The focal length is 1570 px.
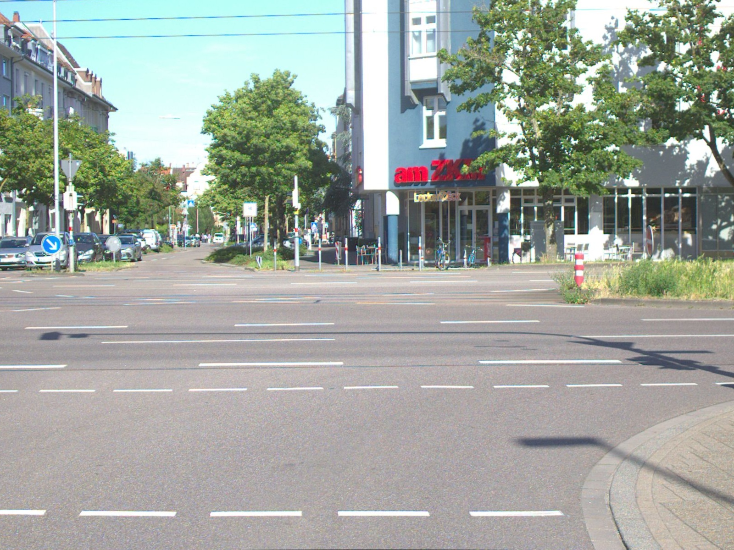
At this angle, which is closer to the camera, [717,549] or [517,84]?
[717,549]

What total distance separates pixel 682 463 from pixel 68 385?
6.86m

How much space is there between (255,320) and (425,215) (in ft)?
134

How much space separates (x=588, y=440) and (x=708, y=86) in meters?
45.2

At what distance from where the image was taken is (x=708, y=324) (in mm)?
22433

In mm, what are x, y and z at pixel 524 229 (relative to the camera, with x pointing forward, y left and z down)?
(62159, -6233, -1798)

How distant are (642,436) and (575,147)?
39677 millimetres

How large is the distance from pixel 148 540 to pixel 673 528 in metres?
2.75

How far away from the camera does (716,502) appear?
8888 mm

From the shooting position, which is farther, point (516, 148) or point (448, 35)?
point (448, 35)

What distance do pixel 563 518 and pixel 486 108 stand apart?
44857mm

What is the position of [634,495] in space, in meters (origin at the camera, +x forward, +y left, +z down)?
(9.29, -1.58, 1.29)

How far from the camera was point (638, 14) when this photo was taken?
6181 centimetres

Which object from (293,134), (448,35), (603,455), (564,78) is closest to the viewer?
(603,455)

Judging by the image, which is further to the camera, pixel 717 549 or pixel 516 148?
pixel 516 148

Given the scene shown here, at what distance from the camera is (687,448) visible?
36.2ft

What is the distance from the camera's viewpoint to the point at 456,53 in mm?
52121

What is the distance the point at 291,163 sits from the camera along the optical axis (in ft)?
250

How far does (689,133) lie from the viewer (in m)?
58.9

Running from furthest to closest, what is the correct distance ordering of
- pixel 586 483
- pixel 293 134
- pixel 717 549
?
pixel 293 134
pixel 586 483
pixel 717 549

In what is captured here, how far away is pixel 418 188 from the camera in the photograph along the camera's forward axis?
64121mm

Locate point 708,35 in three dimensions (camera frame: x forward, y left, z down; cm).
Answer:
(5590, -1216, -845)

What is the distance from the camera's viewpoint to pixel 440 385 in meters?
14.9
